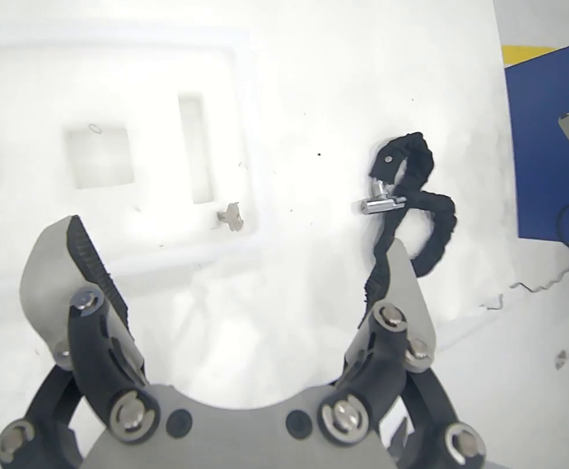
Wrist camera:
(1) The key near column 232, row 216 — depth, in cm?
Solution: 27.0
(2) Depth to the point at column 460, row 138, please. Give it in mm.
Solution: 445
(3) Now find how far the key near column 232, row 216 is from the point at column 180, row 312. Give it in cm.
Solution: 11.2
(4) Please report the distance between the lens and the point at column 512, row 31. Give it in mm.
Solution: 1523
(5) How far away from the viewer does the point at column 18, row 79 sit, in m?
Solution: 0.190
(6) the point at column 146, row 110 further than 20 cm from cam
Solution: Yes
